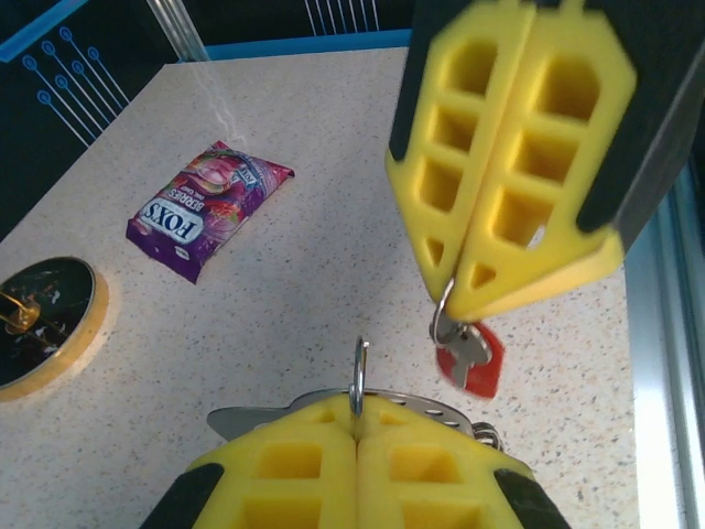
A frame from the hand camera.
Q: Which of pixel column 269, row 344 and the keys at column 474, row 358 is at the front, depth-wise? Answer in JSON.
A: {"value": "keys at column 474, row 358"}
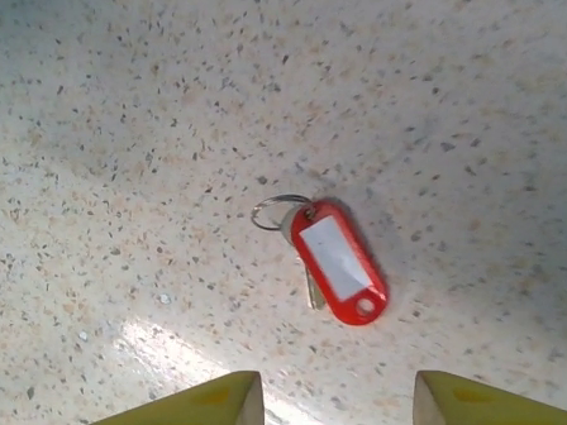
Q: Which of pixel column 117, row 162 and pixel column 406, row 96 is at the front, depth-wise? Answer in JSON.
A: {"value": "pixel column 406, row 96"}
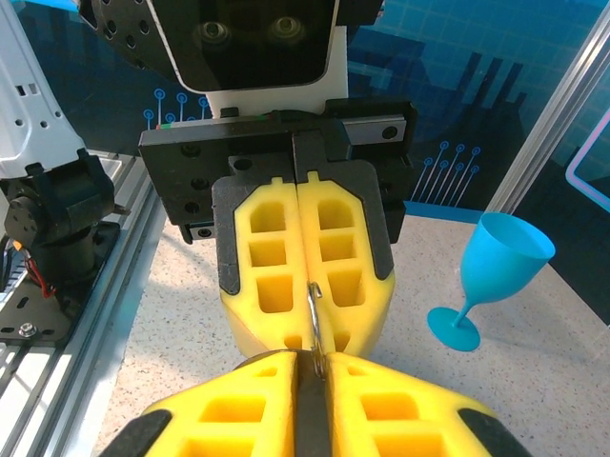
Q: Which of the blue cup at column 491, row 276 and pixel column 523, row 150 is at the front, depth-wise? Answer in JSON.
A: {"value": "blue cup at column 491, row 276"}
